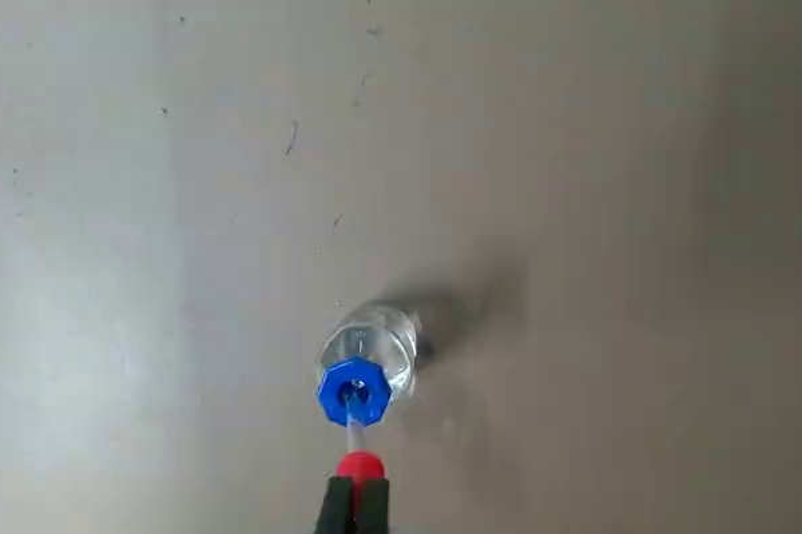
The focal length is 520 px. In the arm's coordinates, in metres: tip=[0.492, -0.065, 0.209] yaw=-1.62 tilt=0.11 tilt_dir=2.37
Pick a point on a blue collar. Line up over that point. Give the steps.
Blue collar: at (352, 390)
Spot straight below the gripper: (387, 392)
Gap right in the picture: about -0.018 m
Gap up in the picture: about -0.001 m
Picture right, in the arm's axes = (cos(yaw), sin(yaw)) = (cos(-1.62), sin(-1.62)) = (-0.049, -0.999)
Picture up, in the arm's axes = (-sin(yaw), cos(yaw)) = (0.999, -0.049)
Move = gap right * picture right + gap up * picture up = -0.018 * (-0.049, -0.999) + (-0.001) * (0.999, -0.049) = (0.000, 0.018) m
New position = tip + move = (0.492, -0.065) + (0.000, 0.018) = (0.492, -0.047) m
Distance to move = sqrt(0.000^2 + 0.018^2) = 0.018 m
Lined up before moving (within 0.02 m)? 0.018 < 0.02, so yes
